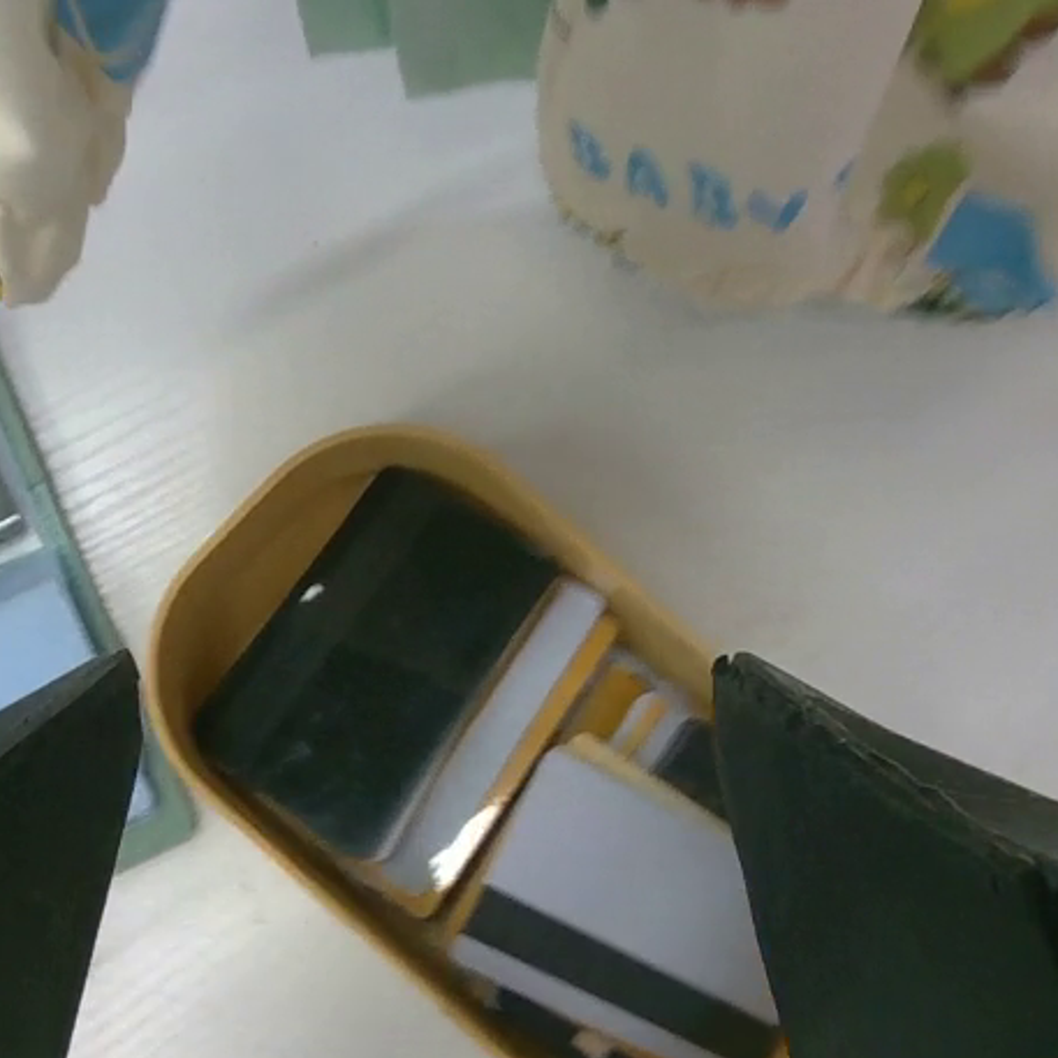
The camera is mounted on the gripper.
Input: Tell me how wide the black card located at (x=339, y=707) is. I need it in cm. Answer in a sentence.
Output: Width-wise, the black card located at (x=339, y=707) comes in at 5.3 centimeters.
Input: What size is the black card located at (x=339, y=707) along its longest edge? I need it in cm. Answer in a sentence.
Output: The maximum extent of the black card located at (x=339, y=707) is roughly 8.7 centimeters.
